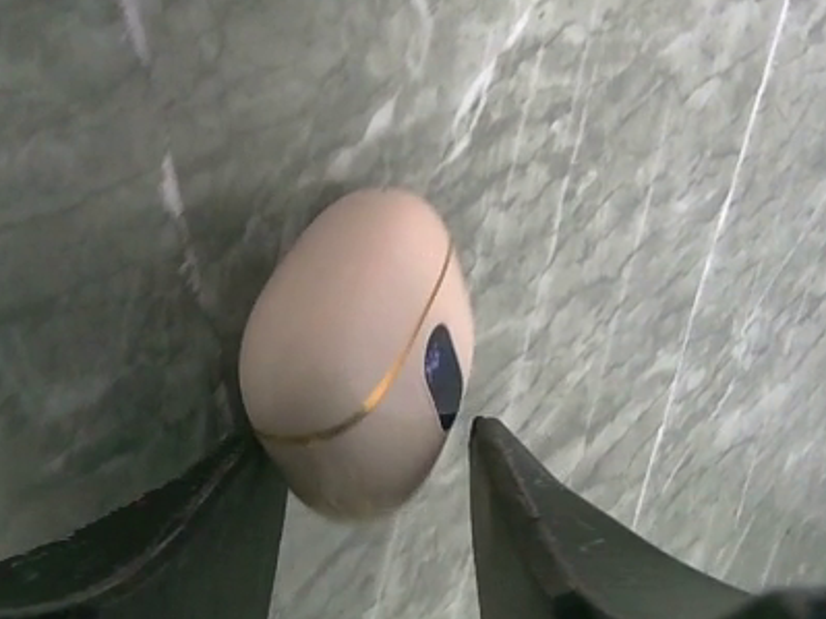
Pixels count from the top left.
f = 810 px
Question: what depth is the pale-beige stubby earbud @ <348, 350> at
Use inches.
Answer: Maybe 4.6 inches.

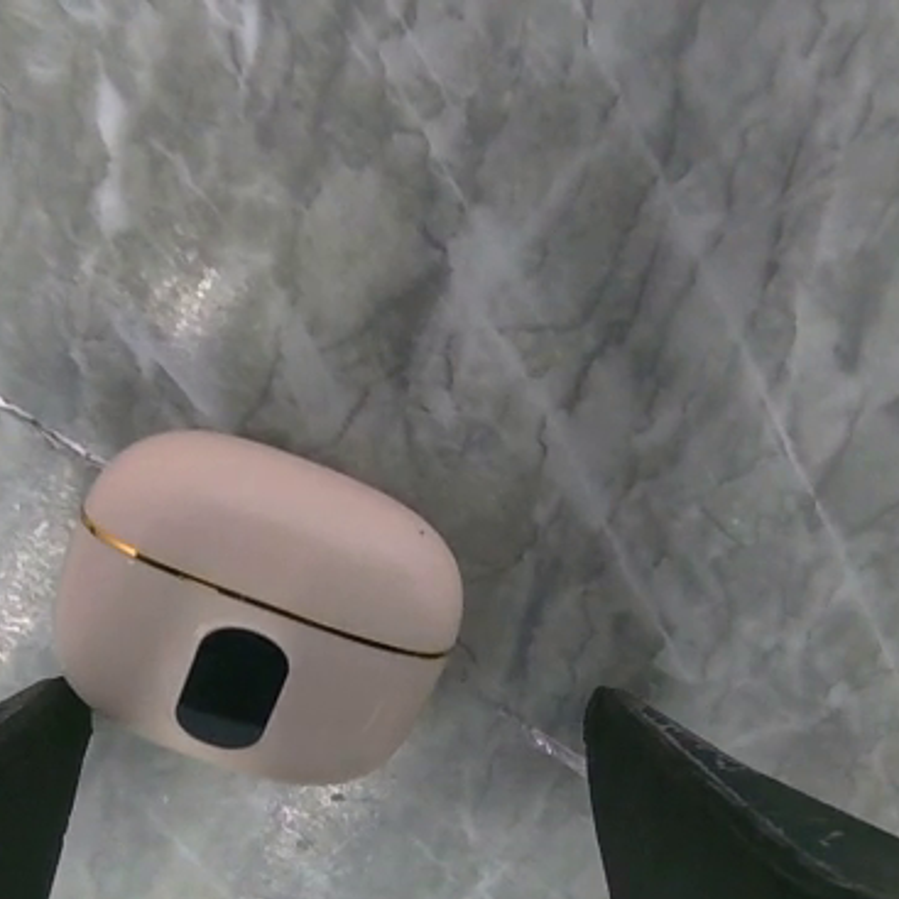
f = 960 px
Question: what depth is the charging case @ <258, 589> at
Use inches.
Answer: Maybe 4.8 inches.

